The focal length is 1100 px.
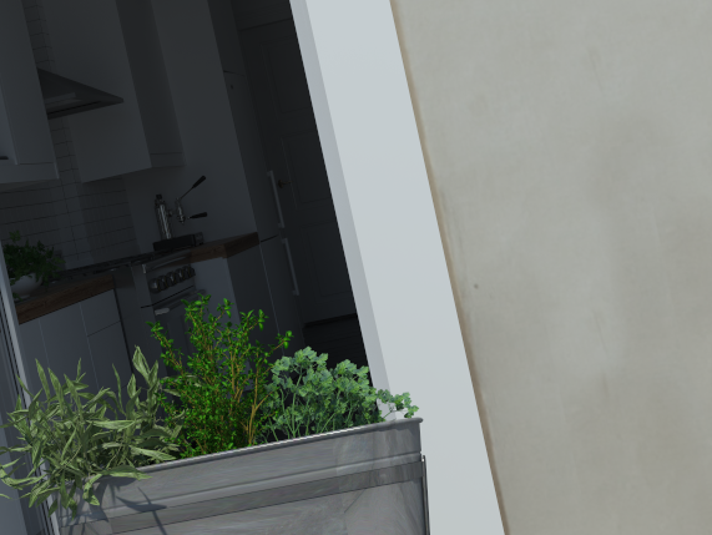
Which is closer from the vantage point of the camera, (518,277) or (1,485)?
(518,277)

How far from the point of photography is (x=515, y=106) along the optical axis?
7.29ft

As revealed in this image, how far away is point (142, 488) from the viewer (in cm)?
137

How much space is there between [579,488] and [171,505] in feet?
3.83

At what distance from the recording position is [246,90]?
6.58 meters

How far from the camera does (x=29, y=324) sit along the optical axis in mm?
3930

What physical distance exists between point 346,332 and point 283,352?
155cm

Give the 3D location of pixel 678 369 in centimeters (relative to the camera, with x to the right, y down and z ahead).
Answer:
(66, 21, 224)

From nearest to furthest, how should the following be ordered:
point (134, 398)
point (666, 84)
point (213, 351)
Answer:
point (134, 398) < point (213, 351) < point (666, 84)

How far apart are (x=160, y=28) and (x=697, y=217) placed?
14.9 ft

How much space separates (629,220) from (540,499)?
1.98 feet

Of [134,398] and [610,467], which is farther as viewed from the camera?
[610,467]

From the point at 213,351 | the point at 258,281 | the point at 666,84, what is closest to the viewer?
the point at 213,351

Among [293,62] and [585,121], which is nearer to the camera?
[585,121]

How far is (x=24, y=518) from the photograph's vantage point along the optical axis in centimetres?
786

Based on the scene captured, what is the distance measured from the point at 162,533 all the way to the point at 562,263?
115cm

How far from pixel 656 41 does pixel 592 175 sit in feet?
0.97

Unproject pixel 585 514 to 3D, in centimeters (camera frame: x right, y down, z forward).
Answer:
(47, 50, 230)

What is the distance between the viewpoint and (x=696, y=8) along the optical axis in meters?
2.16

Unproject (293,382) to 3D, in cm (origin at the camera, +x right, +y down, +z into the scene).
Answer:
(-35, 64, 629)

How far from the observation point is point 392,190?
2.36 meters

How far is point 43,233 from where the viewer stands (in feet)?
17.8

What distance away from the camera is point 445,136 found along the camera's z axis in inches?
88.4
